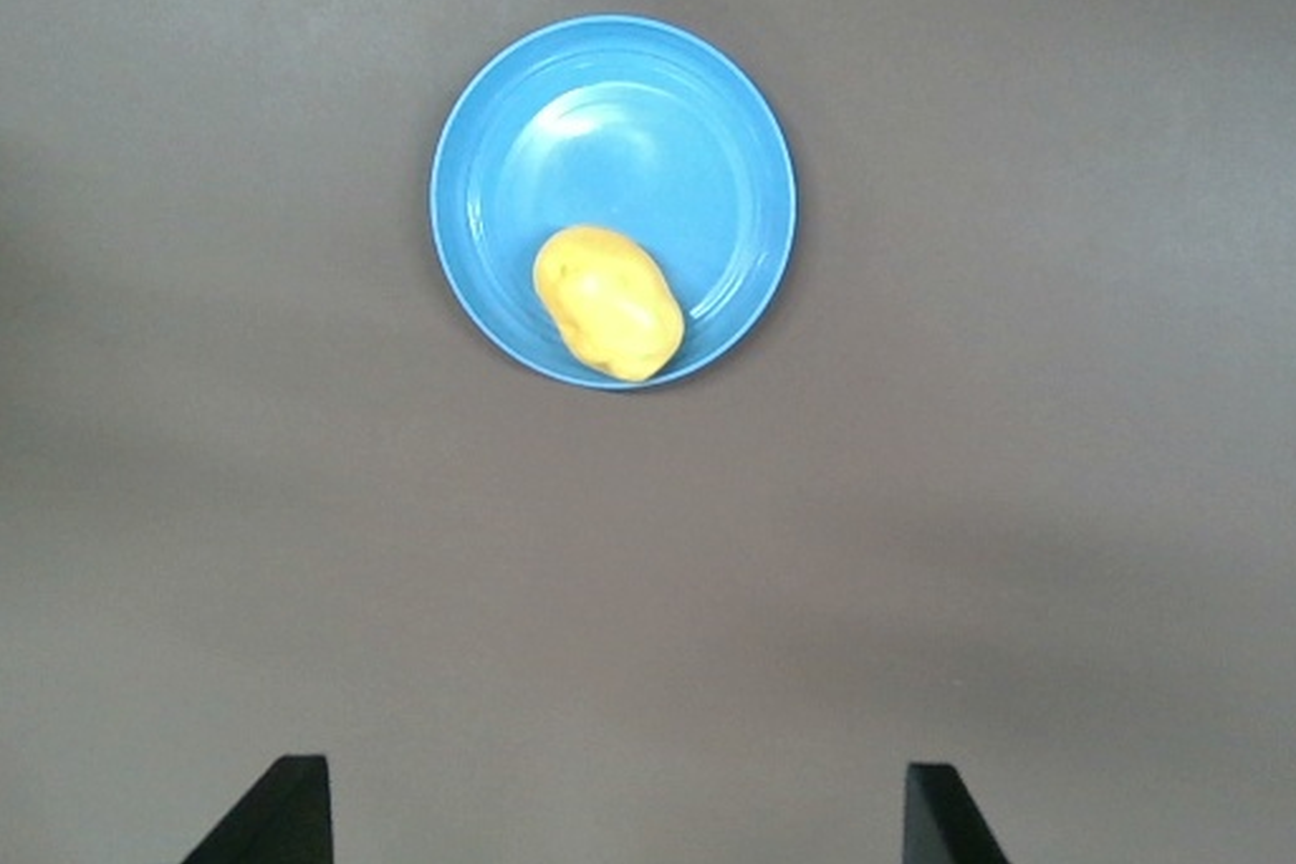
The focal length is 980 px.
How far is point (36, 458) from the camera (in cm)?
59.0
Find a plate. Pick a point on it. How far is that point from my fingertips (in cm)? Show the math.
Where the fingertips would meet: pixel (626, 784), depth: about 16.4 cm
Plate: pixel (615, 122), depth: about 54.0 cm
Forward = object depth - fingertip depth = 54.0 - 16.4 = 37.6 cm
Right of the fingertips: about -3.1 cm
Down from the fingertips: about -22.9 cm
Total distance = sqrt(forward^2 + right^2 + down^2) = sqrt(37.6^2 + (-3.1)^2 + (-22.9)^2) = 44.1 cm
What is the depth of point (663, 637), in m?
0.607
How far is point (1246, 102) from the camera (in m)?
0.537
